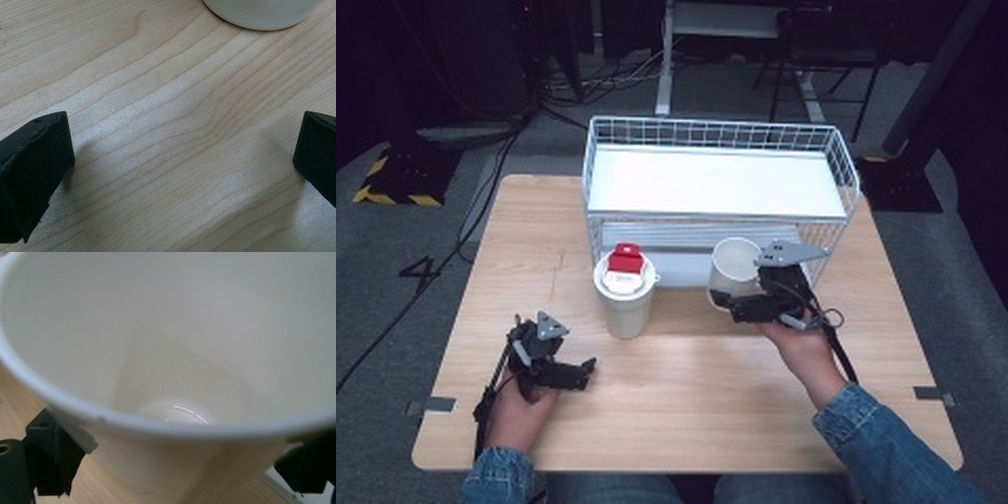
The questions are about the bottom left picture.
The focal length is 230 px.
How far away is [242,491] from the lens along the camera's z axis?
0.680ft

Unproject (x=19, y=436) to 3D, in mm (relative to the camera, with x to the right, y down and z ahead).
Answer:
(-154, 61, 224)

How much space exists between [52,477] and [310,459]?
0.256 ft

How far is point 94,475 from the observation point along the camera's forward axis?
20.6cm

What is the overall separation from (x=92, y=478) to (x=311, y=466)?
0.607 feet

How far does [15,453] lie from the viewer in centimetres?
5.8

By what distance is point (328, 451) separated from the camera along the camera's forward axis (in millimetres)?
73

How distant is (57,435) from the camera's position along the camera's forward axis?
64 millimetres

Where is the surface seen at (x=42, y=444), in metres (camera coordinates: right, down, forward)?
(-0.037, 0.020, 0.064)

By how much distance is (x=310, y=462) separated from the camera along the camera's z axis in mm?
73

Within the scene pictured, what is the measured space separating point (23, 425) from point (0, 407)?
1.64 inches

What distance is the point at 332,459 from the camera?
0.072 m

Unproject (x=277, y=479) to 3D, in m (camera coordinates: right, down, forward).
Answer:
(0.098, 0.091, 0.213)

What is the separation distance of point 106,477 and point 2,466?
0.551ft

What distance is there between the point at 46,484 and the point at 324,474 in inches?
3.34

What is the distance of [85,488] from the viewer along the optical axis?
0.650ft

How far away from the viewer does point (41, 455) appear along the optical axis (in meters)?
0.065
